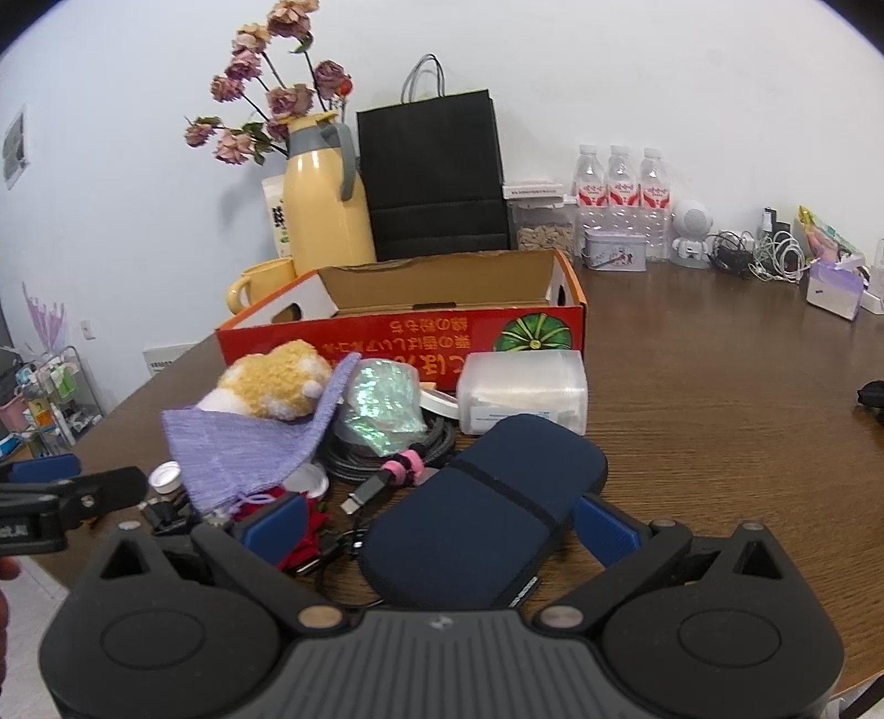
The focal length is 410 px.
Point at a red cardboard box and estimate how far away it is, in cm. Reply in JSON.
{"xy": [425, 313], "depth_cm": 29.9}
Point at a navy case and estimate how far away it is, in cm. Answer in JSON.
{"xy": [474, 532], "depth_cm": 17.3}
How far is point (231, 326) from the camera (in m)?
0.36
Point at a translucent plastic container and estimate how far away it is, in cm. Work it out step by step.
Location: (545, 383)
Edge pixels: (457, 391), (588, 392)
Apparent span = √((588 - 457)² + (392 - 391)²) = 131 px
Physical span ≈ 8.4 cm
Depth = focal length × physical span / apparent span = 410 × 8.4 / 131 = 26.3 cm
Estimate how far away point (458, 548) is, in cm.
16.7
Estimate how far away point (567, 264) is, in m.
0.39
